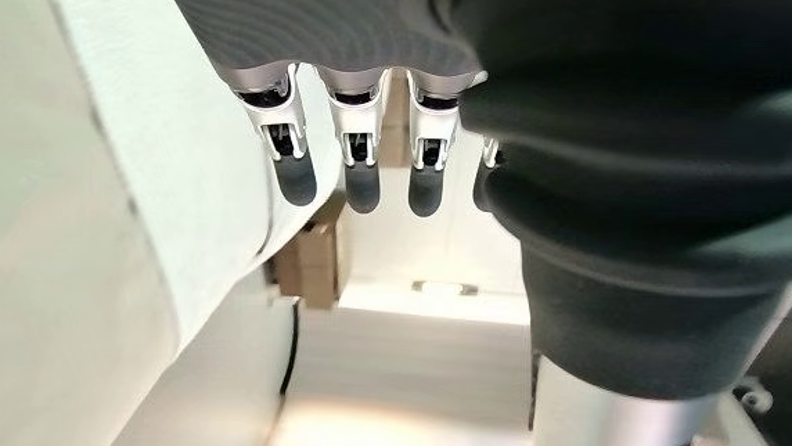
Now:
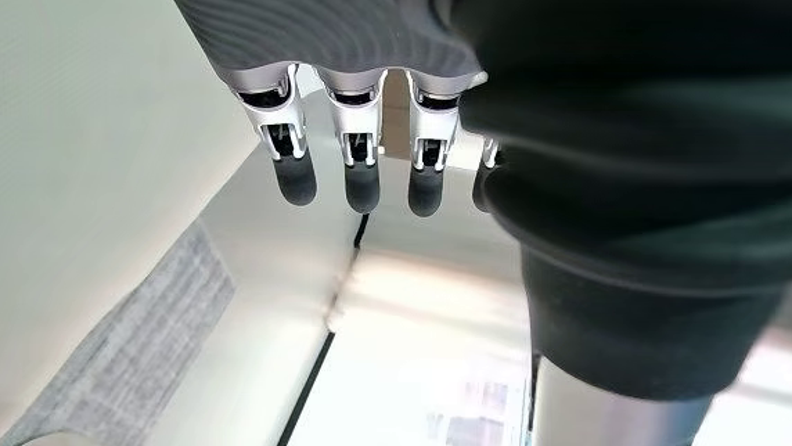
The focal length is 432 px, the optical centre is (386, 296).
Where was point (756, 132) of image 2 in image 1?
on the gripper
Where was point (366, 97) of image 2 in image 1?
on the gripper
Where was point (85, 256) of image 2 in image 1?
out of view
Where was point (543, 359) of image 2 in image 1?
on the gripper
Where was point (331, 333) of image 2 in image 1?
out of view
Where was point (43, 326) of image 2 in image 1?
out of view
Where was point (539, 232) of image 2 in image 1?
on the gripper
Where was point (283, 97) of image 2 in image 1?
on the gripper
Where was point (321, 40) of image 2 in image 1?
on the gripper
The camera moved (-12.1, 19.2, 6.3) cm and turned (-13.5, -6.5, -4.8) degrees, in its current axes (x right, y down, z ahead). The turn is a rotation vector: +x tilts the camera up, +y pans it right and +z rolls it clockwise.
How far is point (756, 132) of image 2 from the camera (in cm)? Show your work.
Match in image 1: it moves with the camera, so can't triangulate
Depth by eye ≈ 4.7 cm
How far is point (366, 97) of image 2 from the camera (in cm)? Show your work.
Match in image 1: it moves with the camera, so can't triangulate
Depth by eye ≈ 14.7 cm
